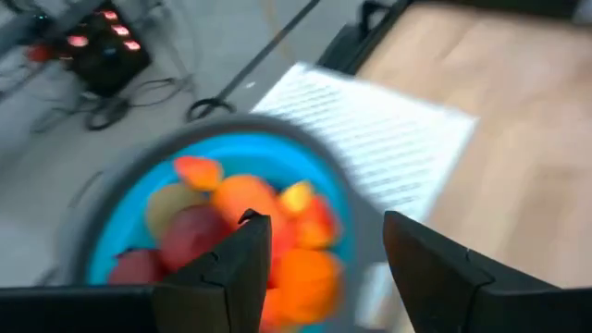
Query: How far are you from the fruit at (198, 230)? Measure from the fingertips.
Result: roughly 107 millimeters
